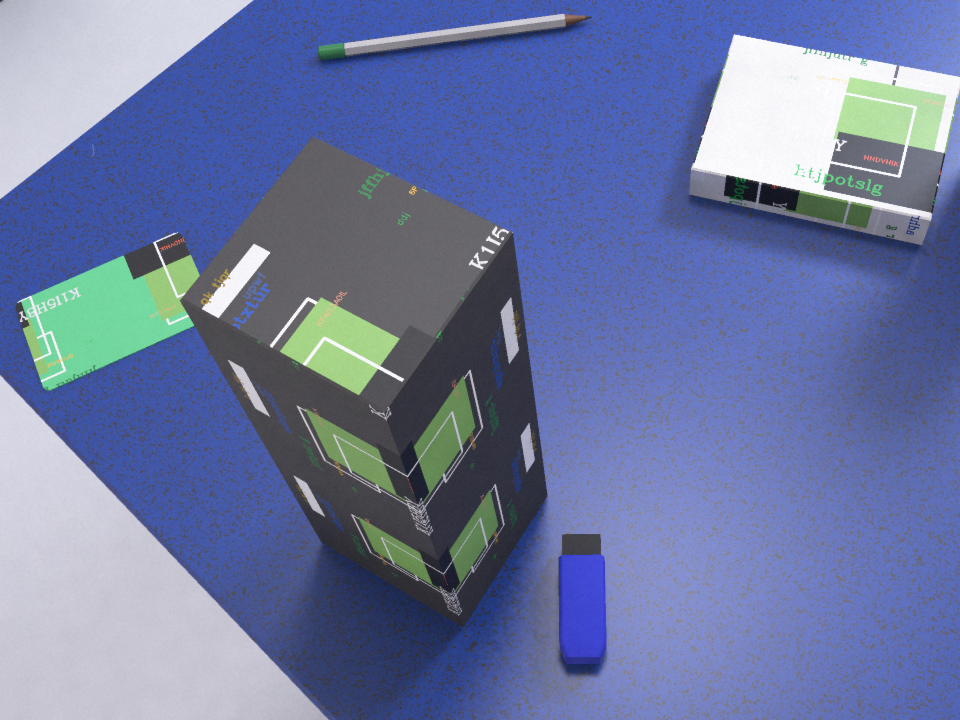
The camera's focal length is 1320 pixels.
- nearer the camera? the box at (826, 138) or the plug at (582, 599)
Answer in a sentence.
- The closer one is the plug.
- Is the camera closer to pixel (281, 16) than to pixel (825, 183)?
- No.
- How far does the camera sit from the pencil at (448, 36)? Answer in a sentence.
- I'd estimate 680 mm.
